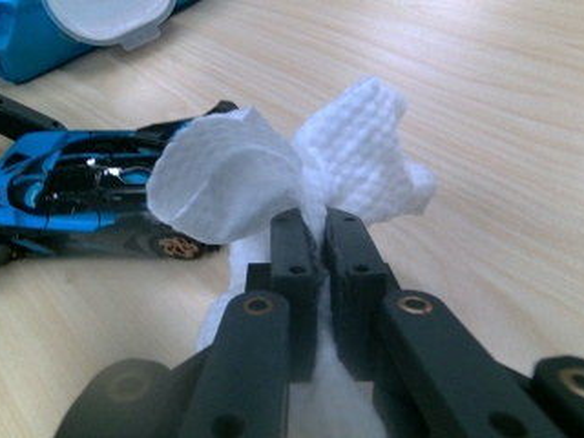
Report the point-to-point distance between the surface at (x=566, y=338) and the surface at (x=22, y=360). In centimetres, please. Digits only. 20.8
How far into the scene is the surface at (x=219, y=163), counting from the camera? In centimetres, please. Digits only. 8.9
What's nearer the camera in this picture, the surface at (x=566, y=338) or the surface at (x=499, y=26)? surface at (x=566, y=338)
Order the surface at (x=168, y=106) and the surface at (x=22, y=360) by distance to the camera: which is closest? surface at (x=22, y=360)
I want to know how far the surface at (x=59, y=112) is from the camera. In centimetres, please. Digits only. 25.5
